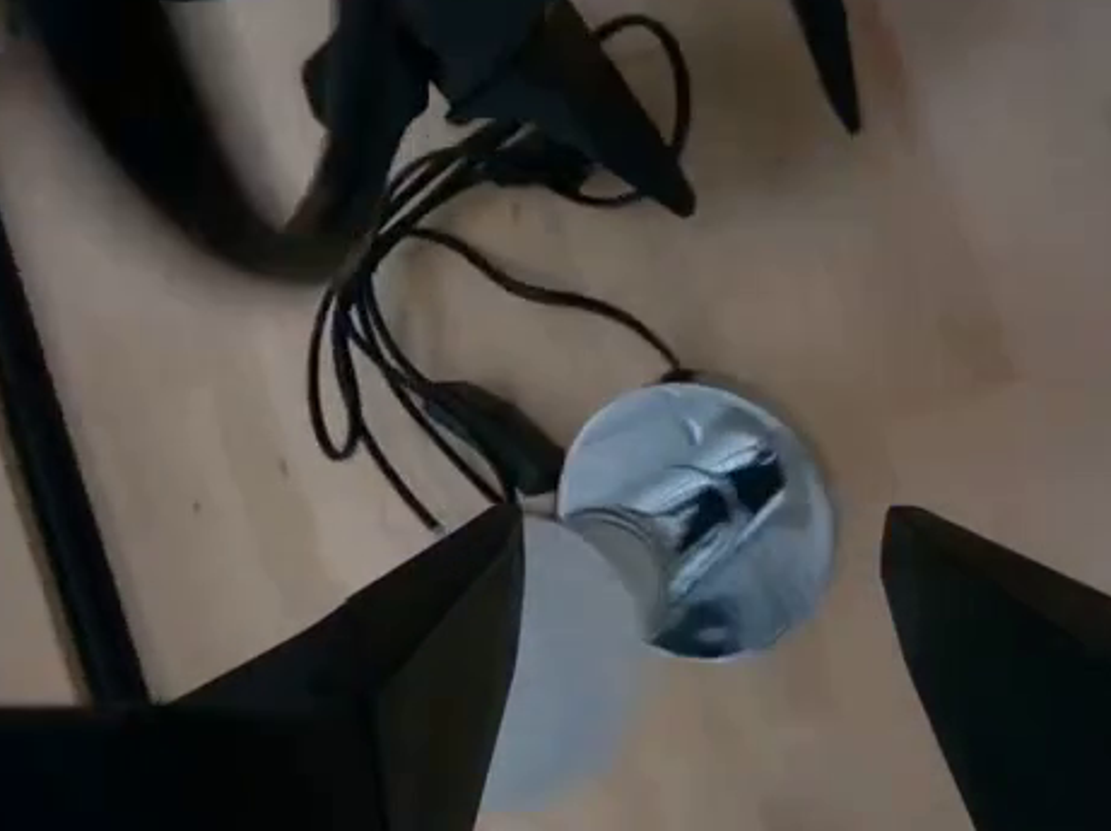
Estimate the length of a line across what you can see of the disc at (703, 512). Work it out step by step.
Physical span ≈ 9.5 cm
Opposite edges: (619, 397), (789, 628)
Span in pixels = √((789 − 619)² + (628 − 397)²) = 287 px
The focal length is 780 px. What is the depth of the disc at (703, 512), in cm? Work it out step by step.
Depth = focal length × physical span ÷ span in pixels = 780 × 9.5 ÷ 287 = 25.8 cm
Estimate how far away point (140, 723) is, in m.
0.035
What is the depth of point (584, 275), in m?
0.285
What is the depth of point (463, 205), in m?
0.305
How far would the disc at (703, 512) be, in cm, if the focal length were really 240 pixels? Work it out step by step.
Depth = focal length × physical span ÷ span in pixels = 240 × 9.5 ÷ 287 = 7.9 cm
